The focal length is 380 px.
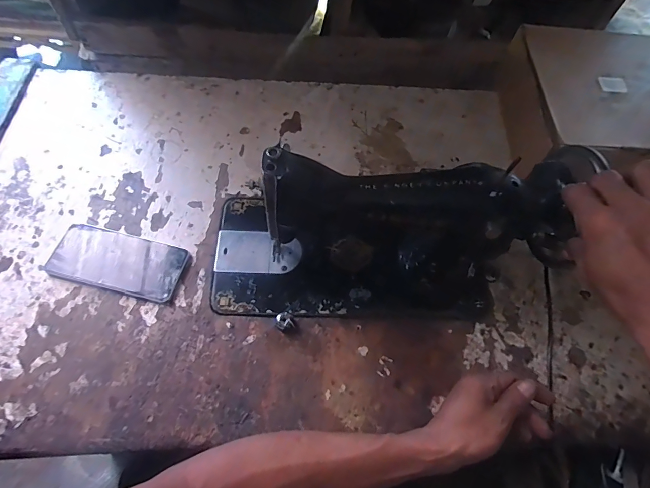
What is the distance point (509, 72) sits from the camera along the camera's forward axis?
65.2 cm

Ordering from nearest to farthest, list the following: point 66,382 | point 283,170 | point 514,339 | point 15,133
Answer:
point 283,170
point 66,382
point 514,339
point 15,133

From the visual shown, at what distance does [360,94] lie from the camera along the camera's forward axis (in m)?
0.670

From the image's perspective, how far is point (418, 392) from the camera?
0.456 metres

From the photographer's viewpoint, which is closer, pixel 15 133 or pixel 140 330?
pixel 140 330

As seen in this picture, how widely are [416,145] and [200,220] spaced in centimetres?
36.4

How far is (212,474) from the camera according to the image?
33.4 cm

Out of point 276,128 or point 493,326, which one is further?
point 276,128

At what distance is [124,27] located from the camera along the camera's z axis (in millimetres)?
686

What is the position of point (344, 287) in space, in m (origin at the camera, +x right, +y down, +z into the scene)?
(0.026, 0.059, 0.510)

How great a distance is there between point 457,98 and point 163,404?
65.6cm

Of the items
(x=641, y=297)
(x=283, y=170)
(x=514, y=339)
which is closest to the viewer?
(x=641, y=297)

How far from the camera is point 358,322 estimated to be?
0.491m

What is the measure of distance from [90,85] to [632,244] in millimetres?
774

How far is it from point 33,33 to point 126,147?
1.359m

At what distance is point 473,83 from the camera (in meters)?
0.815

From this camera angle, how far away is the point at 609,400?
463 mm

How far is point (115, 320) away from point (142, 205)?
0.548 ft

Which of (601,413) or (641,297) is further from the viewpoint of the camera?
(601,413)

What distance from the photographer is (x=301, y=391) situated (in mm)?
448

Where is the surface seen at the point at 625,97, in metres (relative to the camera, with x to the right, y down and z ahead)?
(0.459, -0.224, 0.567)

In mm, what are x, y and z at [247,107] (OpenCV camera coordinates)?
(-130, -231, 640)

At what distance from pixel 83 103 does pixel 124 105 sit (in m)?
0.063
